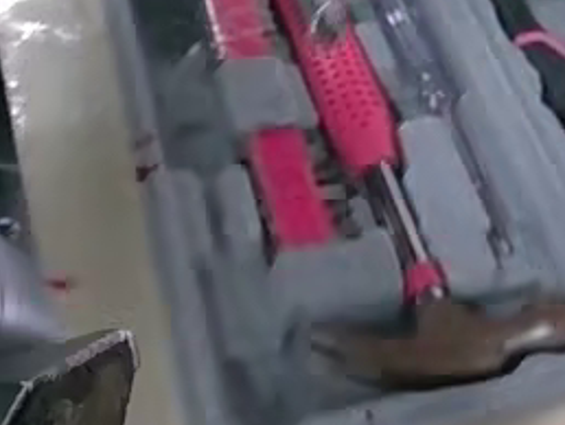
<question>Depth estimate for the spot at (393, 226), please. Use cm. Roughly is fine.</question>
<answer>roughly 25 cm</answer>
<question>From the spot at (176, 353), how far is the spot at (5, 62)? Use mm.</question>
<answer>roughly 153 mm</answer>
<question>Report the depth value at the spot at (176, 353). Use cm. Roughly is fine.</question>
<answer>roughly 23 cm</answer>
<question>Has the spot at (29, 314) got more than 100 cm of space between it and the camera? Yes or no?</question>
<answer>no</answer>
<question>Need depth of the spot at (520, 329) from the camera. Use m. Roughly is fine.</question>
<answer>roughly 0.23 m</answer>
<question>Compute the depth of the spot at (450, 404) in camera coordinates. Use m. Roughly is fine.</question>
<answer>roughly 0.21 m</answer>
